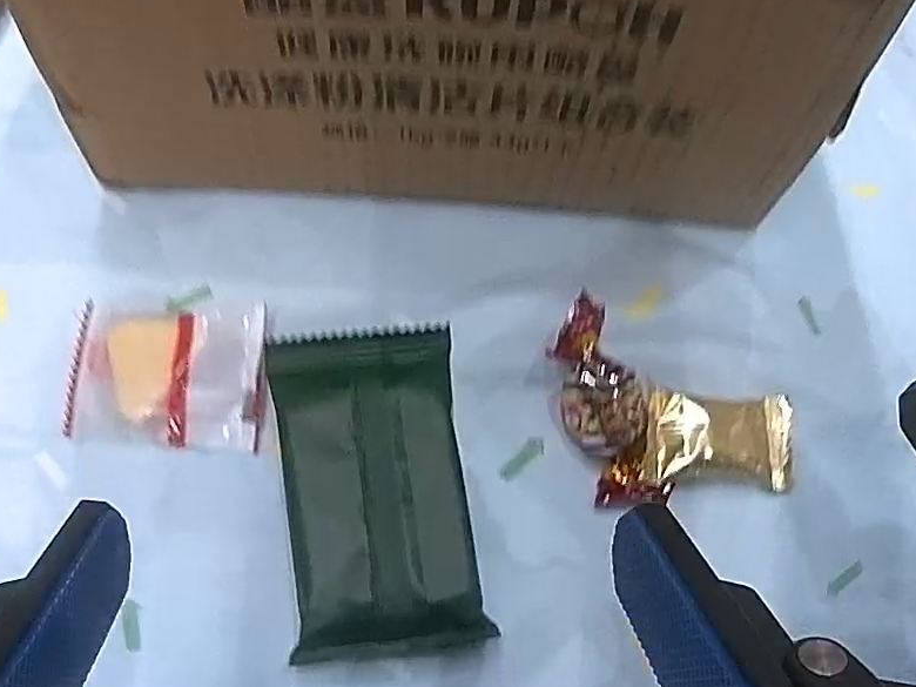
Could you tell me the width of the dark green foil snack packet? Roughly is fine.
46 mm
